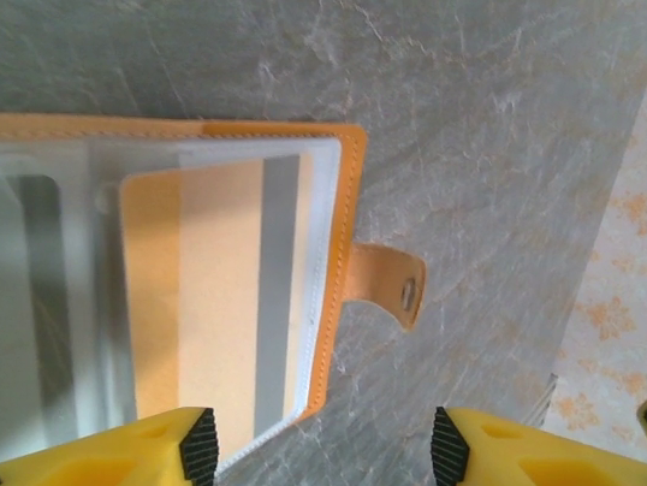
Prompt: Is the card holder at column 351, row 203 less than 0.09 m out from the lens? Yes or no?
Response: No

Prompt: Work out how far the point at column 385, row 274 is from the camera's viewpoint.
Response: Somewhere near 0.162 m.

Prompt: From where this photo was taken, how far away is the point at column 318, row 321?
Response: Depth: 0.156 m.

